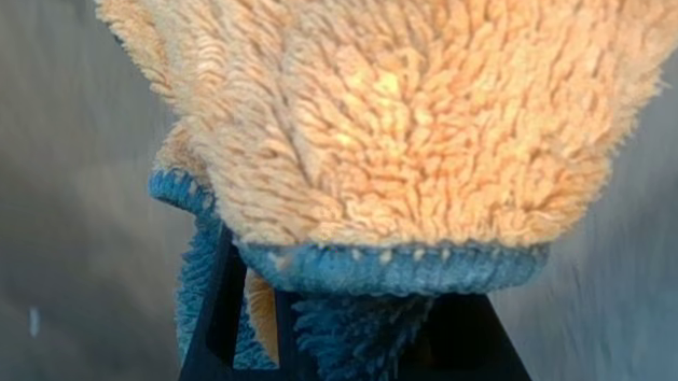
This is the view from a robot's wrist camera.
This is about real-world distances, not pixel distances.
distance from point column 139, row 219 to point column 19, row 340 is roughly 131 millimetres
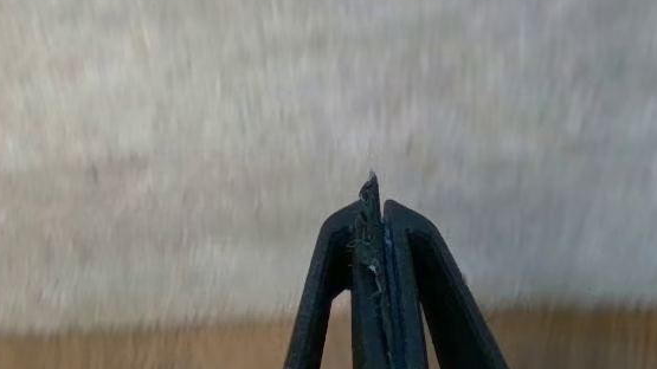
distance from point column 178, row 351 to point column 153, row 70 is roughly 196 millimetres
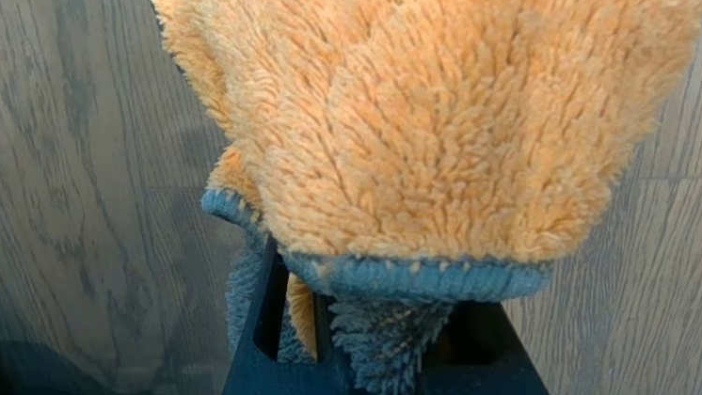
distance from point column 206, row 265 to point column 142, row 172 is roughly 92 millimetres
